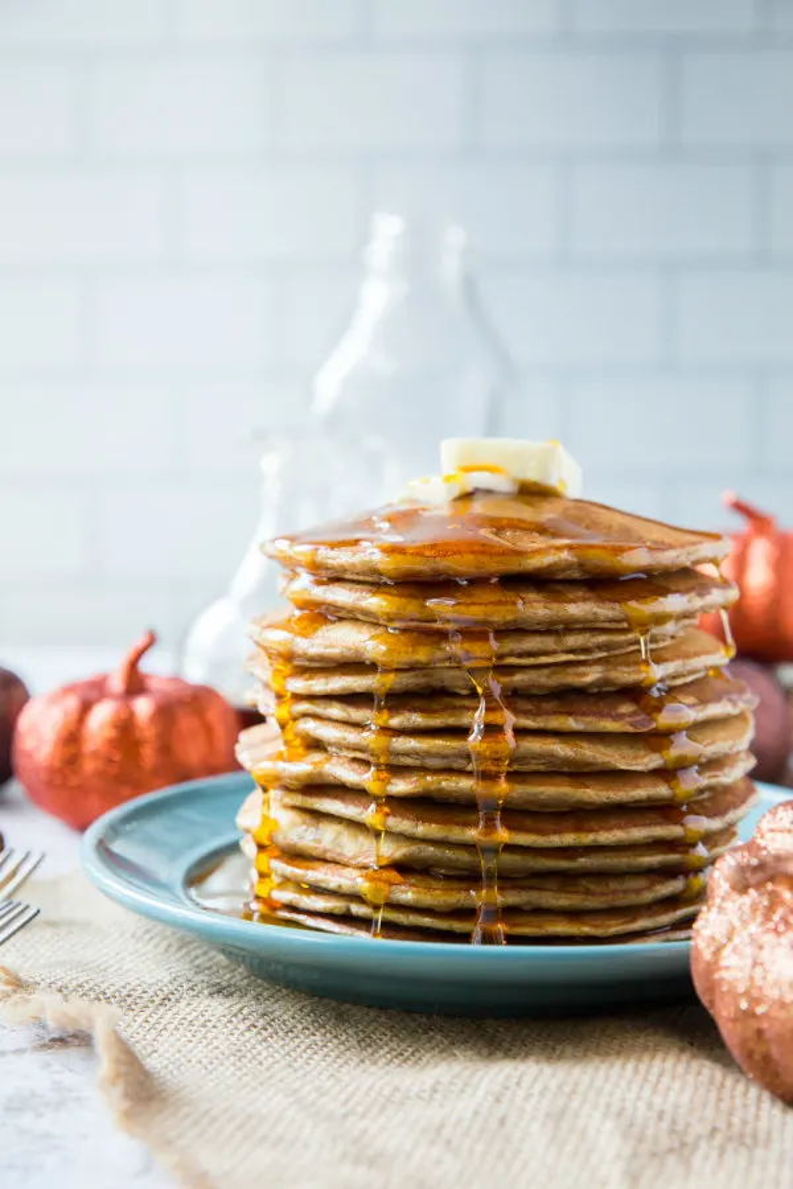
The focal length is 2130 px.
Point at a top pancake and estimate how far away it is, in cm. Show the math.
Pixel: (497, 539)
Opposite edges: (267, 547), (723, 539)
Size in the image = sqrt((723 - 267)^2 + (547 - 539)^2) = 456 px
Real size: about 11.5 cm
Depth = focal length * real size / size in the image = 2130 * 11.5 / 456 = 53.7 cm
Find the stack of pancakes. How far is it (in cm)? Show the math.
Pixel: (493, 725)
Opposite edges: (243, 761), (747, 690)
Size in the image = sqrt((747 - 243)^2 + (761 - 690)^2) = 509 px
Real size: about 12.6 cm
Depth = focal length * real size / size in the image = 2130 * 12.6 / 509 = 52.7 cm
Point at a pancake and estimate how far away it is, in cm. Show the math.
Pixel: (464, 782)
Opposite edges: (242, 762), (746, 774)
Size in the image = sqrt((746 - 242)^2 + (774 - 762)^2) = 504 px
Real size: about 12.5 cm
Depth = focal length * real size / size in the image = 2130 * 12.5 / 504 = 52.8 cm
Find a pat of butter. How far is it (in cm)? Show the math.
Pixel: (512, 464)
Opposite edges: (440, 455), (582, 474)
Size in the image = sqrt((582 - 440)^2 + (474 - 455)^2) = 143 px
Real size: about 3.8 cm
Depth = focal length * real size / size in the image = 2130 * 3.8 / 143 = 56.6 cm
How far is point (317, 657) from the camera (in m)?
0.539
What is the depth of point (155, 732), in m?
0.713
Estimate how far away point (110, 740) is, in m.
0.707
